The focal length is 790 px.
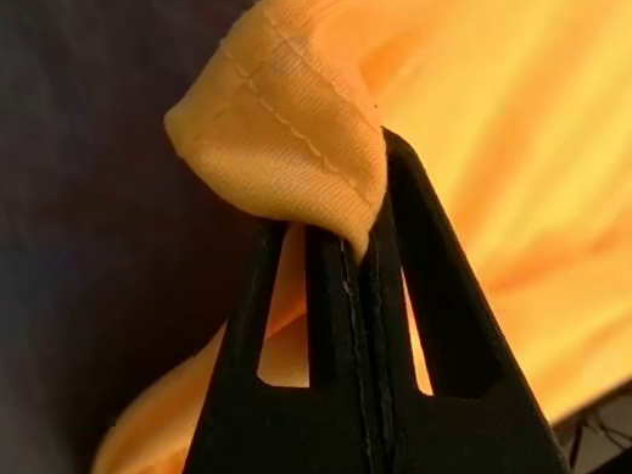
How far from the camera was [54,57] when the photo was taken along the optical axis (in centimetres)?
14.1

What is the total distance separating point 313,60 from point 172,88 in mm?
59

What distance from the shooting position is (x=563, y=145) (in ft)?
0.731

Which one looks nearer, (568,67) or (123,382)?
(123,382)

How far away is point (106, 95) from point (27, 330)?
0.160 ft

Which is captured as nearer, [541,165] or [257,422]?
[257,422]

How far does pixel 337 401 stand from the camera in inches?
3.38

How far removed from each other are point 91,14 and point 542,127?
4.88 inches

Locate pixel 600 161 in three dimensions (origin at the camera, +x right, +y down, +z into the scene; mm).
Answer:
(84, -23, 240)

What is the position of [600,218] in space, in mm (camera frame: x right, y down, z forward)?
(88, -6, 252)

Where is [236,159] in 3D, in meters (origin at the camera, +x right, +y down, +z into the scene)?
(-0.011, -0.011, 0.108)

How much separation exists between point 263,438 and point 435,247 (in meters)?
0.038

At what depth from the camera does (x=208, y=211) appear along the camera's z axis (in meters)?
0.178

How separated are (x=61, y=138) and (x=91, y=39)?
0.064 ft

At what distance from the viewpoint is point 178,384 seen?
0.165m

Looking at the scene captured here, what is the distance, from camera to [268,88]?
0.355ft

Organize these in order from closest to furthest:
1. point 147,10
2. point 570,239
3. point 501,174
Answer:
1. point 147,10
2. point 501,174
3. point 570,239

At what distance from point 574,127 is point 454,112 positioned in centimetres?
5.1

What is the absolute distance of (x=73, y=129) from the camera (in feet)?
0.486

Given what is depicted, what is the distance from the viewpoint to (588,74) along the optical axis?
21.9 centimetres

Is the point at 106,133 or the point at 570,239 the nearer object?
the point at 106,133

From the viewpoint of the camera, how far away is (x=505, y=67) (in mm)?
197

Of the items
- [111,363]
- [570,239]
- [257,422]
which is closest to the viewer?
[257,422]
